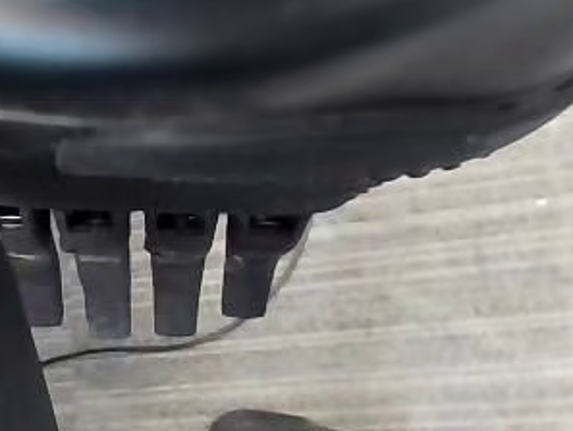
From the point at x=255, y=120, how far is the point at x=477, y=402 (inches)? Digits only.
23.9
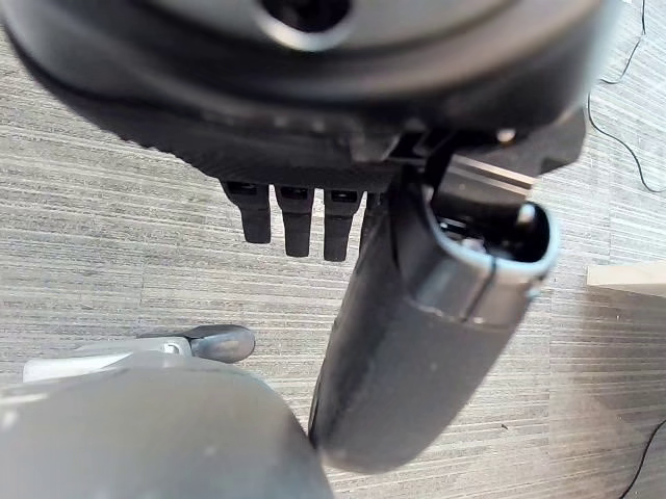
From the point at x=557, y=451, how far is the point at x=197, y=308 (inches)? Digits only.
38.0
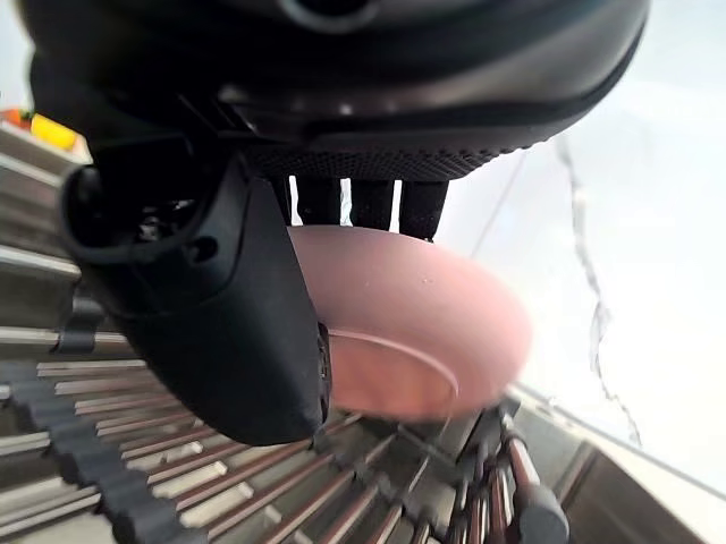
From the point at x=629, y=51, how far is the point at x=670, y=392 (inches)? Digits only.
17.8
